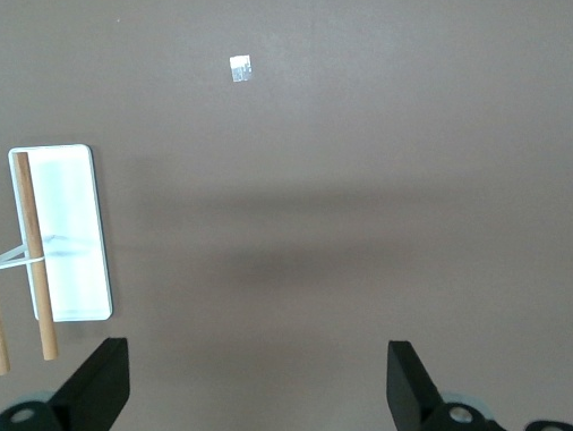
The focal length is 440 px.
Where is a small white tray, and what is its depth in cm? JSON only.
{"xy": [61, 169], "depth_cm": 57.1}
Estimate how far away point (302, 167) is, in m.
0.56
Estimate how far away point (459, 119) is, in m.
0.55
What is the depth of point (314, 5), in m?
0.53
